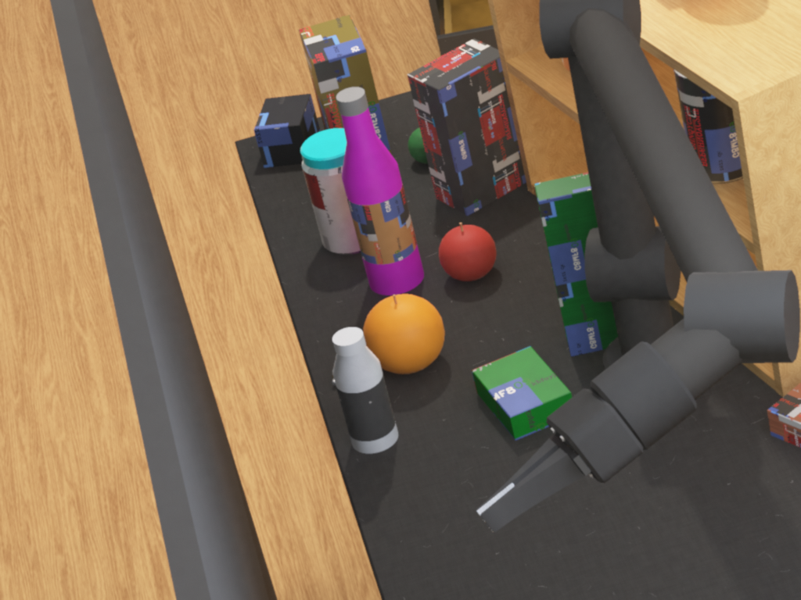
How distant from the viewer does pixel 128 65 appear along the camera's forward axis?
4.82 metres

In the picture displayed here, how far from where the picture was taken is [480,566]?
7.473 feet

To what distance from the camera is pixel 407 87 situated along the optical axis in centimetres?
452.2

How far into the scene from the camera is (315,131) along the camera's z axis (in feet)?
9.78

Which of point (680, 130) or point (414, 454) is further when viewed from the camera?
point (414, 454)

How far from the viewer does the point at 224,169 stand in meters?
4.41

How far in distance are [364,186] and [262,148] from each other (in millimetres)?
367

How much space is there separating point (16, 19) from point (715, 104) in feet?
9.74

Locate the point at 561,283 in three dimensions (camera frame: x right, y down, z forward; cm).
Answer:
(15.8, -1.6, 246.9)

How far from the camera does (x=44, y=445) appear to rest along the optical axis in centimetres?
382.6

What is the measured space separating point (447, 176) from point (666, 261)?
47.8 centimetres

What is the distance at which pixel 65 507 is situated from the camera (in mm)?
3684

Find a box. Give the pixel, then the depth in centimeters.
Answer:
(520, 391), 243.6 centimeters

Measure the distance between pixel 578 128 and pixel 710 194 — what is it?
30.56 inches

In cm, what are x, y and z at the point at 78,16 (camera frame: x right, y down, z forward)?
(-28.3, -25.0, 221.8)

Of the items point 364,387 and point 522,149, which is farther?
point 522,149

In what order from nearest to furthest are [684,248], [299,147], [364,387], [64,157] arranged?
[684,248] < [364,387] < [299,147] < [64,157]

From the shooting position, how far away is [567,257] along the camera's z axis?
8.046 feet
